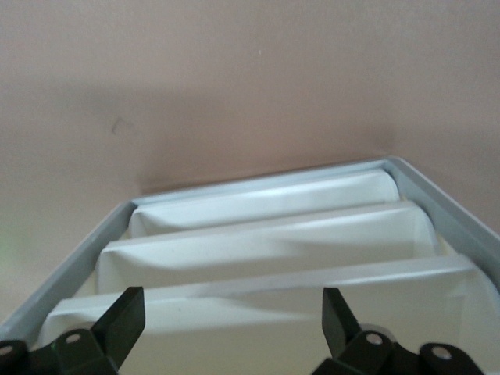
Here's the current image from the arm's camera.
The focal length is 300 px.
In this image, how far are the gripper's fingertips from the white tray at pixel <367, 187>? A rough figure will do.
18 centimeters
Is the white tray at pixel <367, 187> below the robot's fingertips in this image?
no
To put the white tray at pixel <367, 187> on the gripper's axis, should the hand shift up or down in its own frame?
up
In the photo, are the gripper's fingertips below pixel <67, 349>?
no
